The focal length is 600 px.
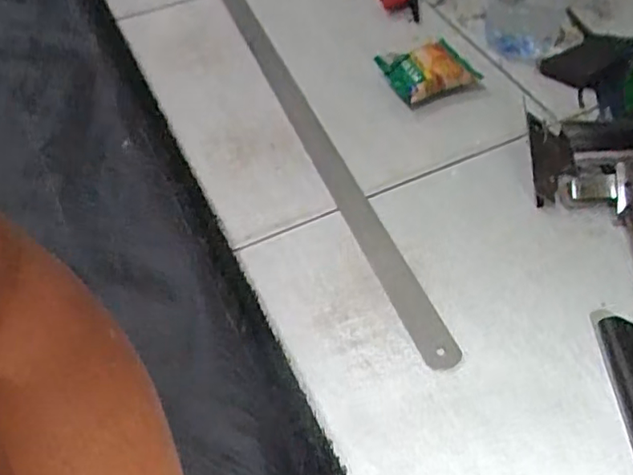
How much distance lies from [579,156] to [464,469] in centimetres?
31.8

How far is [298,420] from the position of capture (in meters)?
0.422

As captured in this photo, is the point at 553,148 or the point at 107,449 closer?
the point at 107,449

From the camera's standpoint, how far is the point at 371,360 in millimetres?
476

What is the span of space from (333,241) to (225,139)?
0.589 feet

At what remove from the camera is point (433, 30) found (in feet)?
2.341

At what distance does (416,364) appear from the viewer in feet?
1.557

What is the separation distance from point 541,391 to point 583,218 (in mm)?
178

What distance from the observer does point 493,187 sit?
56.8 cm

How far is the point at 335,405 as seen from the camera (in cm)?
45.2

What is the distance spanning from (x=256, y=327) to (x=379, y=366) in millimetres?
102

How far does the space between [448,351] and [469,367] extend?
20 mm

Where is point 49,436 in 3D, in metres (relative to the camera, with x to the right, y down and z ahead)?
(-0.083, 0.062, 0.187)

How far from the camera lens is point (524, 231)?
0.541m

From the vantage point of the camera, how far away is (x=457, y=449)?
43.5 cm

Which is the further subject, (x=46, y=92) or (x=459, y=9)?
(x=459, y=9)

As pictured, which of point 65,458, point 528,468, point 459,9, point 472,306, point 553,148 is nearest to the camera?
point 65,458

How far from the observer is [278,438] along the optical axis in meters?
0.417

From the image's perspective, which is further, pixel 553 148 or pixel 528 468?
pixel 553 148

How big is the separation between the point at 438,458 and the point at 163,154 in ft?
1.263

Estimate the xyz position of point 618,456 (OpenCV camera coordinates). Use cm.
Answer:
(21.6, 15.7, 43.0)

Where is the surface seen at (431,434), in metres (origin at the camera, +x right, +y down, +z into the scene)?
(0.085, 0.145, 0.443)

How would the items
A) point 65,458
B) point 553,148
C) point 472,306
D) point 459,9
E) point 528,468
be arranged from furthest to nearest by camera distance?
1. point 459,9
2. point 553,148
3. point 472,306
4. point 528,468
5. point 65,458
